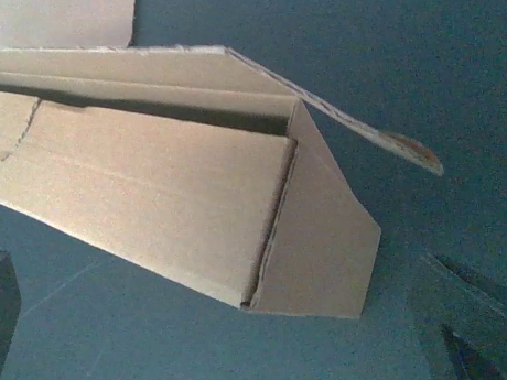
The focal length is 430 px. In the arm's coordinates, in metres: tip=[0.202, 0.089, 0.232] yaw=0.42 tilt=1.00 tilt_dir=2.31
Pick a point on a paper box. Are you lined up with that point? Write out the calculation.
Paper box: pixel (129, 180)
Spot straight below the gripper: (352, 316)
Error right in the picture ≈ -0.059 m
Error up in the picture ≈ 0.047 m
Picture right, in the arm's axes = (cos(yaw), sin(yaw)) = (cos(0.42), sin(0.42)) = (0.913, 0.408)
Picture up, in the arm's axes = (-sin(yaw), cos(yaw)) = (-0.408, 0.913)
Move = error right × picture right + error up × picture up = -0.059 × (0.913, 0.408) + 0.047 × (-0.408, 0.913) = (-0.073, 0.019) m
Goal = tip + move = (0.202, 0.089) + (-0.073, 0.019) = (0.129, 0.108) m
Length of the move = √((-0.073)² + 0.019²) = 0.075 m
Lined up (within 0.02 m)? 0.075 ≥ 0.02, so no
